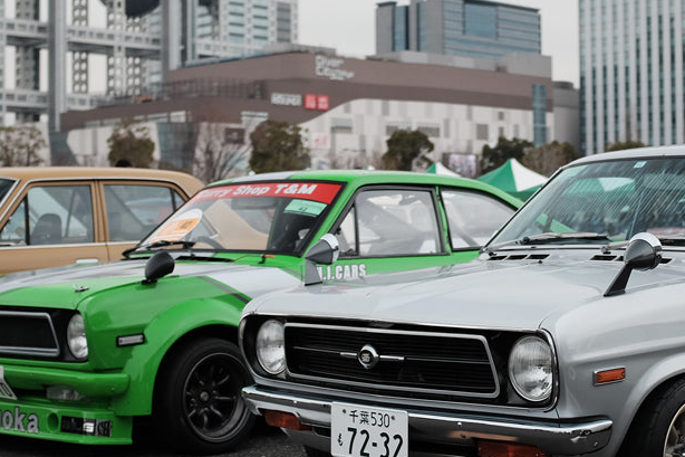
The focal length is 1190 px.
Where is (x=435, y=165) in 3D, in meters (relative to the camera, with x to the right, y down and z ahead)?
(2.12, -1.42, 26.89)

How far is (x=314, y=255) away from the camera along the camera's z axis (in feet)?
18.4

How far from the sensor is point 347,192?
7.10 meters

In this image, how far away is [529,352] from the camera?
13.3ft

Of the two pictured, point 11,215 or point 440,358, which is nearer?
point 440,358

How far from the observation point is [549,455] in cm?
398

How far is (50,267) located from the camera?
27.0 feet

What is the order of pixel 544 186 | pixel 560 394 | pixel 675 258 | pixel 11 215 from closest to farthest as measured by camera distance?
pixel 560 394 → pixel 675 258 → pixel 544 186 → pixel 11 215

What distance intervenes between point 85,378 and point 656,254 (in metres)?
3.07

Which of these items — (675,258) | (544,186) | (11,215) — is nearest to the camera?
(675,258)

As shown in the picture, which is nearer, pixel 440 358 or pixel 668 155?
pixel 440 358

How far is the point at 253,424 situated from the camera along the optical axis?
6.65 m

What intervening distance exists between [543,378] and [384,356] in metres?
0.67

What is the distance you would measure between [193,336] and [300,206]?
3.79ft

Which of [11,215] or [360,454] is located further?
[11,215]

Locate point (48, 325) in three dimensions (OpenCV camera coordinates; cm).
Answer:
(-153, 51, 629)

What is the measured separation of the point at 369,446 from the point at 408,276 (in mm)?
969

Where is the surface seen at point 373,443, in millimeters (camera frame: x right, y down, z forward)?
(115, 789, 4382)

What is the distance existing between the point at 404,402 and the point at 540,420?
0.57 metres

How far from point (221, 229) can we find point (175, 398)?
1.34m

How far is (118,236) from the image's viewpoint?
8968 millimetres

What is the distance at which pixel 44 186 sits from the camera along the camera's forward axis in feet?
29.3

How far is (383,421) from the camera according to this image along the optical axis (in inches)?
171
